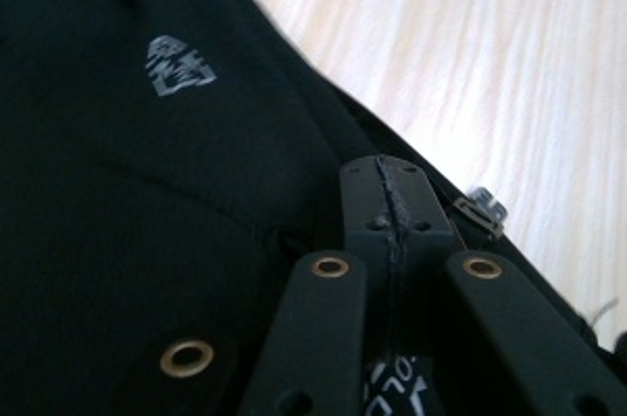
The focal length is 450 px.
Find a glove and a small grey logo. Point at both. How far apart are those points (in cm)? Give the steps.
Glove: at (84, 175), depth ≈ 9.4 cm
Small grey logo: at (180, 65), depth ≈ 11.2 cm
Offset in the image plane ≈ 3.0 cm
Depth offset = 11.2 - 9.4 = 1.8 cm
Straight-line distance = √(offset in the image plane² + depth offset²) = √(3.0² + 1.8²) = 3.5 cm
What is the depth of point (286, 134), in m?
0.113
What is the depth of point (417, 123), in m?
0.143
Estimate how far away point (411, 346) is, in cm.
8.4
